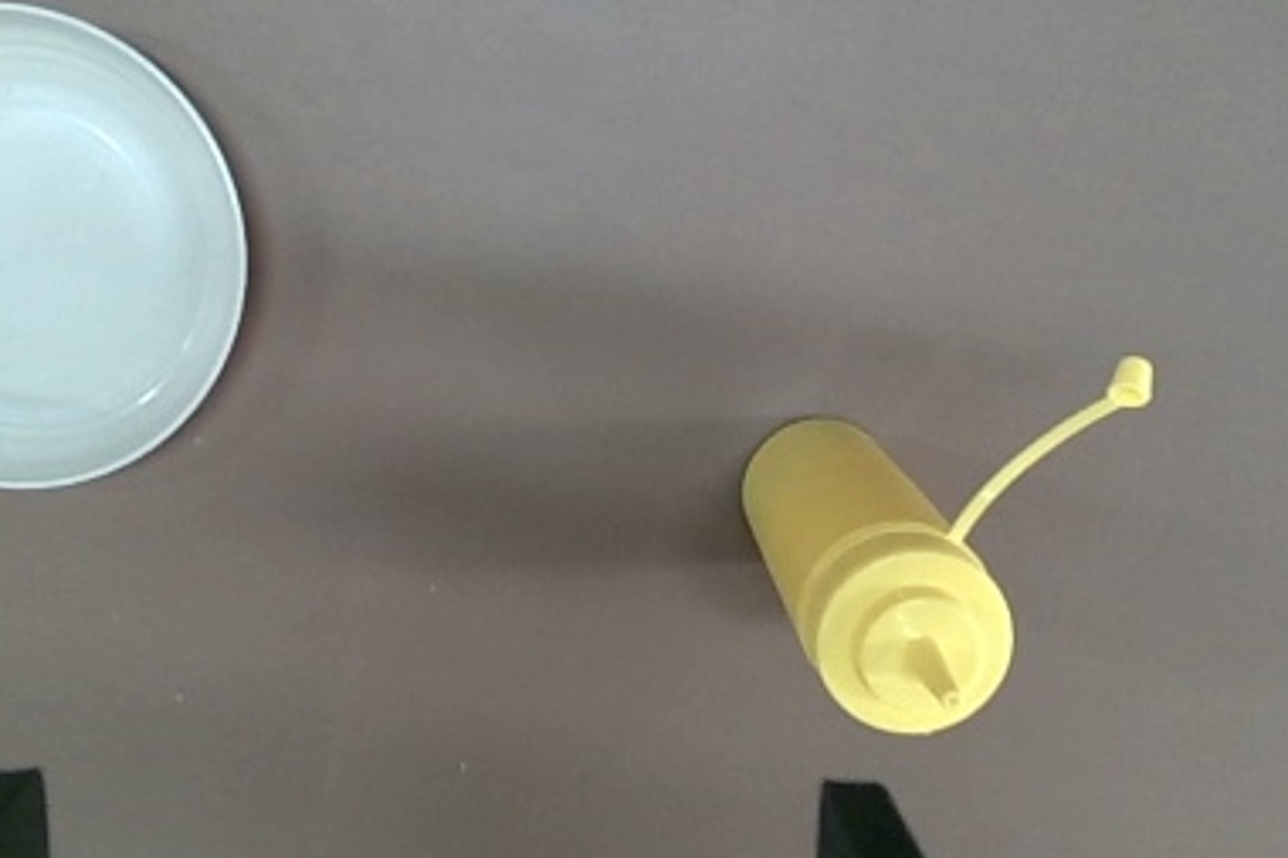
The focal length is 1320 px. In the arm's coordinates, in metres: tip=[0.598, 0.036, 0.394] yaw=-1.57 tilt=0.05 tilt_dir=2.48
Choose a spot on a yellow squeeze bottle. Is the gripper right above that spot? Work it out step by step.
Yellow squeeze bottle: at (903, 618)
Where the gripper would land: (523, 331)
Offset right in the image ≈ 0.116 m
Offset up in the image ≈ -0.062 m
Image right, in the arm's axes = (cos(yaw), sin(yaw)) = (cos(-1.57), sin(-1.57)) = (0.001, -1.000)
Image up, in the arm's axes = (-sin(yaw), cos(yaw)) = (1.000, 0.001)
Move = offset right · image right + offset up · image up = 0.116 · (0.001, -1.000) + (-0.062) · (1.000, 0.001) = (-0.062, -0.116) m
New position = tip + move = (0.598, 0.036) + (-0.062, -0.116) = (0.536, -0.080) m
Distance to move = √((-0.062)² + (-0.116)²) = 0.132 m
Lined up (within 0.02 m)? 0.132 ≥ 0.02, so no
